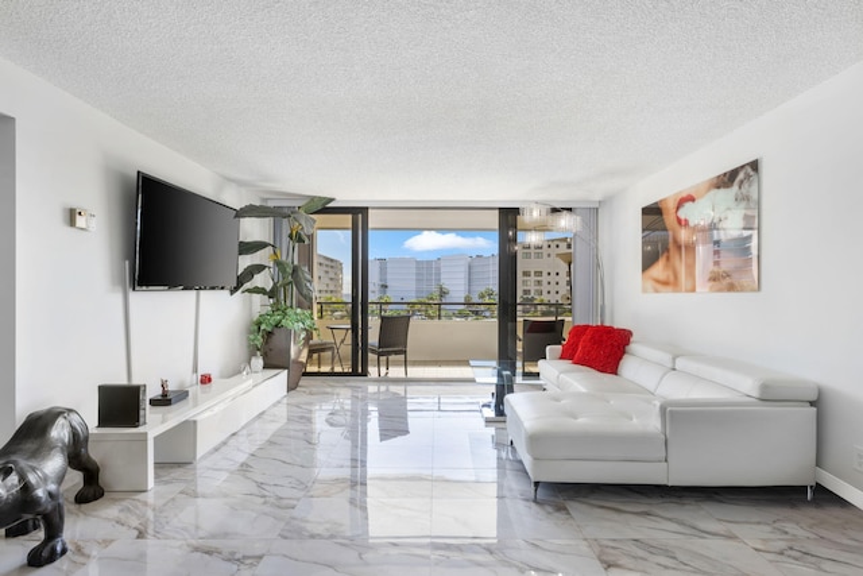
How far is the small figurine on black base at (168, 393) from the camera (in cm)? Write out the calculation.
Edge pixels: (151, 397), (188, 397)
Actual size ≈ 25.5 cm
Apparent size = 188 − 151 = 37 px
Focal length ≈ 500 px
Depth = focal length × actual size / apparent size = 500 × 25.5 / 37 = 344.6 cm
